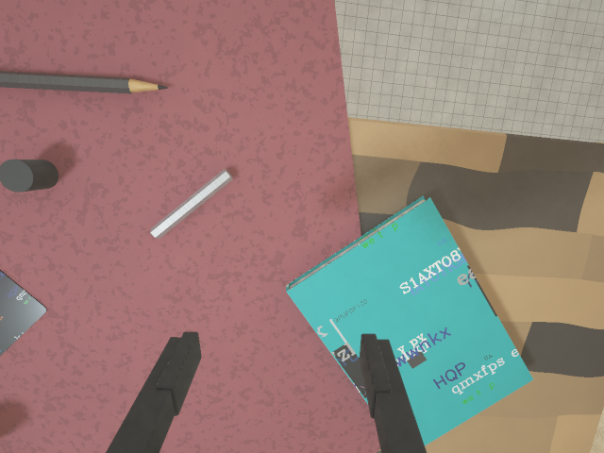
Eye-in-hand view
Of the book seen at (418, 315) and the pencil seen at (75, 82), the one nearer the lens is the pencil.
The estimated depth of pixel (402, 33) from the camera is 1022 mm.
The distance separating the cap seen at (27, 175) and the pencil seen at (75, 82) is roughly 61 mm.
The camera is separated from pixel (529, 439) by 287 mm.
Measured from the camera, pixel (264, 80) is 213 mm away.
Pixel (461, 430) has a depth from the camera of 280 mm.
Weighing pixel (545, 187) against the cap seen at (27, 175) for camera distance, the nearer is the cap seen at (27, 175).
